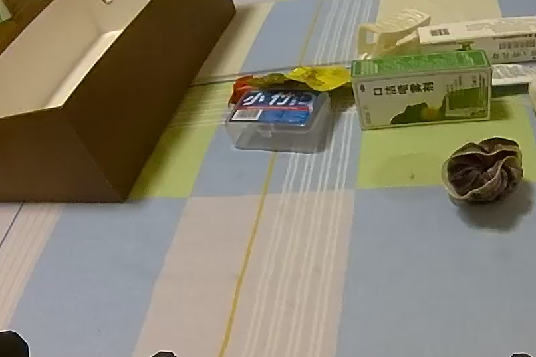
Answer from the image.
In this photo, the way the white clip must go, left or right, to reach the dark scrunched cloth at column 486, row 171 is right.
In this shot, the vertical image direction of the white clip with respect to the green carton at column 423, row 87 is up.
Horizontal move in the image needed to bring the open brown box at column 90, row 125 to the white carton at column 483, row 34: right.
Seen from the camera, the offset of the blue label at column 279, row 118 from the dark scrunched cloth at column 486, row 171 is 15.1cm to the left, 5.7cm up and 8.3cm forward.
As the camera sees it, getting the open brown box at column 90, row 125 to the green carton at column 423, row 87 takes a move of 27.6cm to the right, 2.9cm up and 1.9cm forward.
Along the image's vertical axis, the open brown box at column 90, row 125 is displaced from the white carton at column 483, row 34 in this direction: down.
